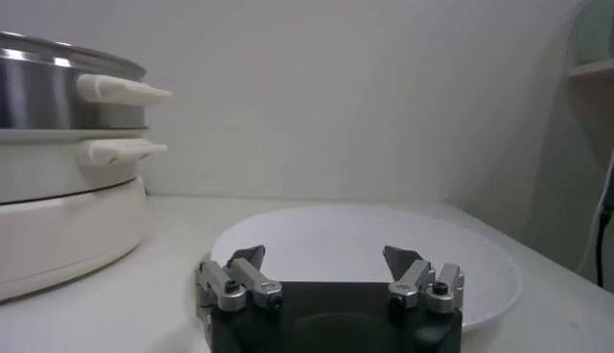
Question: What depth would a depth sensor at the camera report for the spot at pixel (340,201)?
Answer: ~70.3 centimetres.

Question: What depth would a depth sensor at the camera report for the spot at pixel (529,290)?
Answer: ~33.5 centimetres.

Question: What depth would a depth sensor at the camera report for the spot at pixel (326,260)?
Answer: ~37.8 centimetres.

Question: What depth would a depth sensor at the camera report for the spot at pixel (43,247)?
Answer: ~27.6 centimetres.

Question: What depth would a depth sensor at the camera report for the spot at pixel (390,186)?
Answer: ~70.2 centimetres.

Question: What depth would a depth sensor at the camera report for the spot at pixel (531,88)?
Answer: ~67.7 centimetres.

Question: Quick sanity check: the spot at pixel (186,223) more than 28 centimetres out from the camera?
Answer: Yes.

